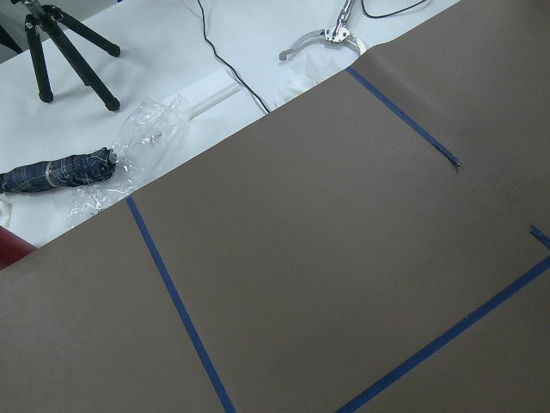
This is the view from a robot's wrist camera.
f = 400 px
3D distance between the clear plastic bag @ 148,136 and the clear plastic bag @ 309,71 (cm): 34.4
